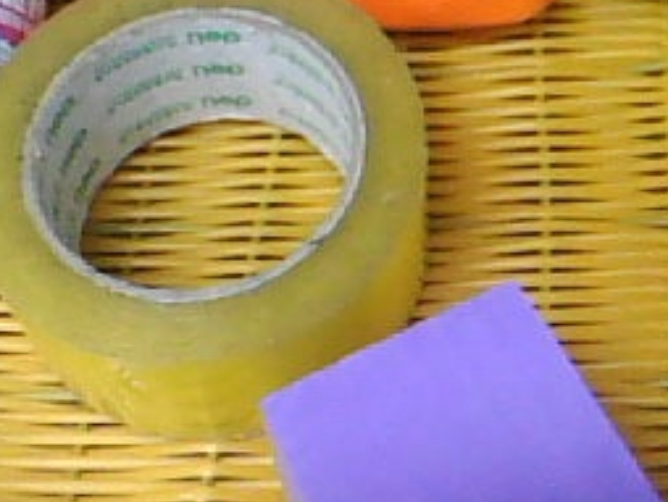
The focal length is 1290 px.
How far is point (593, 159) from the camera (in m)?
0.347
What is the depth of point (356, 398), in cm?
24.8
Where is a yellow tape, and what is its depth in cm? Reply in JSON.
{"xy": [156, 53], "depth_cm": 33.1}
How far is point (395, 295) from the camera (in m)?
0.290
